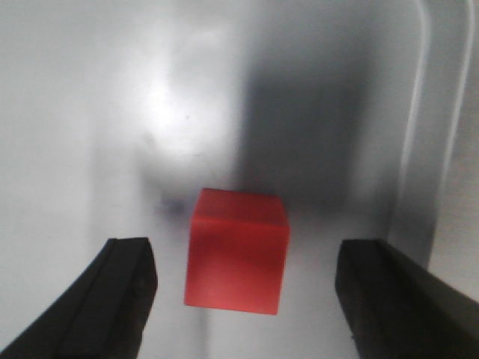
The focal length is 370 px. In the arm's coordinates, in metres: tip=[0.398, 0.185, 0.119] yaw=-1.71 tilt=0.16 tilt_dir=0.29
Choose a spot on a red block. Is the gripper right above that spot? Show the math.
Red block: at (240, 229)
Where the gripper would land: (241, 240)
Gap right in the image ≈ -0.002 m
Gap up in the image ≈ 0.004 m
Image right, in the arm's axes = (cos(yaw), sin(yaw)) = (cos(-1.71), sin(-1.71)) = (-0.139, -0.990)
Image up, in the arm's axes = (-sin(yaw), cos(yaw)) = (0.990, -0.139)
Move = gap right · image right + gap up · image up = -0.002 · (-0.139, -0.990) + 0.004 · (0.990, -0.139) = (0.004, 0.001) m
Target = tip + move = (0.398, 0.185) + (0.004, 0.001) = (0.402, 0.186) m
Length of the move = √(0.004² + 0.001²) = 0.004 m
Lined up (within 0.02 m)? 0.004 < 0.02, so yes
